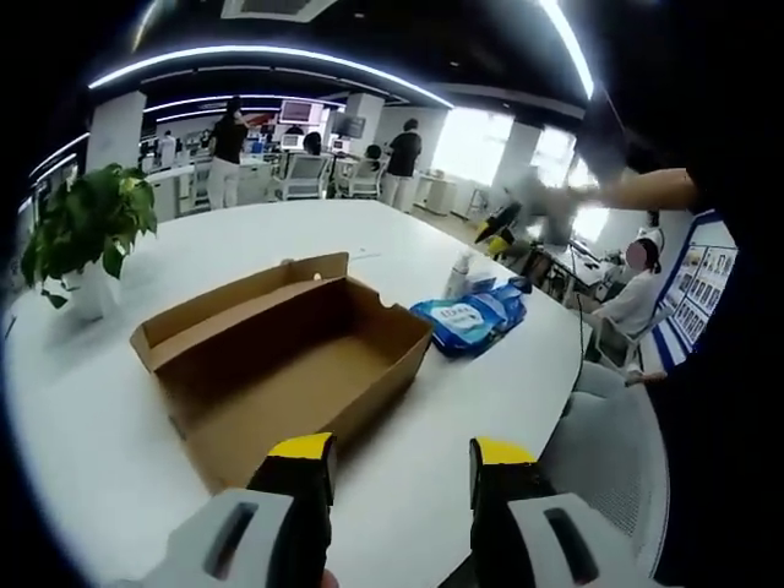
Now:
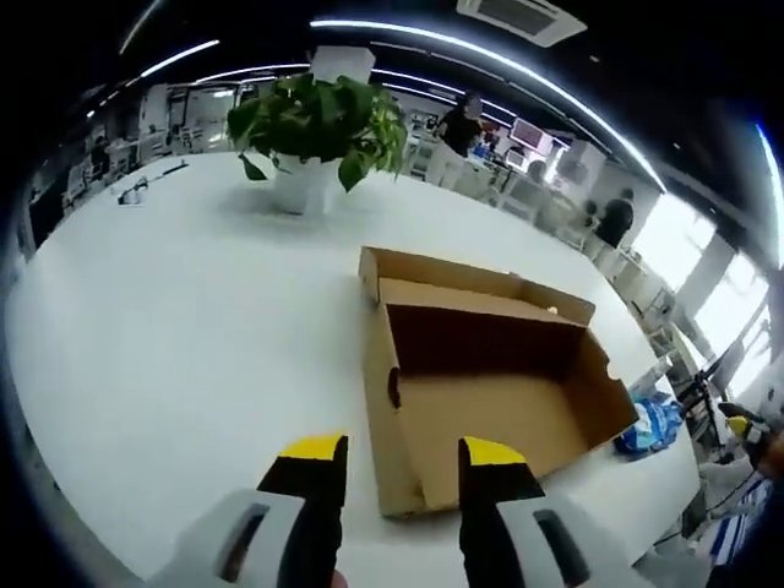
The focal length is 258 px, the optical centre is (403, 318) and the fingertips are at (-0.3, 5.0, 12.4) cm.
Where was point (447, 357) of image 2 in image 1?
[235, 373]
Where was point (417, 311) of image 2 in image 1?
[185, 357]
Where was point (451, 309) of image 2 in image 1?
[205, 338]
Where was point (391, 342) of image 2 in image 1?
[164, 398]
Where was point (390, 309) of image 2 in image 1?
[158, 373]
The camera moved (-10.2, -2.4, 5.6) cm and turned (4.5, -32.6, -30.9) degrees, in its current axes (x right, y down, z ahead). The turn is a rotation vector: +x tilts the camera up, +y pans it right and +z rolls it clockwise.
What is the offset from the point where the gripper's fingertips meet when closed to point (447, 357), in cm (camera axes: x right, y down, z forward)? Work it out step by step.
Match in image 1: (235, 373)
Lens distortion: too large to triangulate
Depth by eye ≈ 27.7 cm
Right of the camera ≈ 4.9 cm
Down from the camera ≈ 4.2 cm
Offset = (right, down, depth) - fingertips = (4.9, 4.2, 27.7) - (-0.3, 5.0, 12.4) = (5.2, -0.8, 15.3) cm
Between the fingers? no
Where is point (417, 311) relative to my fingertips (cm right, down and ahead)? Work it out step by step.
Match in image 1: (185, 357)
Lens distortion: too large to triangulate
Depth by eye ≈ 22.3 cm
Right of the camera = (x - centre x) * depth / focal length = (417 - 403) * 22.3 / 258 = 1.2 cm
Down from the camera = (y - centre y) * depth / focal length = (311 - 318) * 22.3 / 258 = -0.6 cm
Offset = (right, down, depth) - fingertips = (1.2, -0.6, 22.3) - (-0.3, 5.0, 12.4) = (1.5, -5.6, 9.9) cm
Between the fingers? no
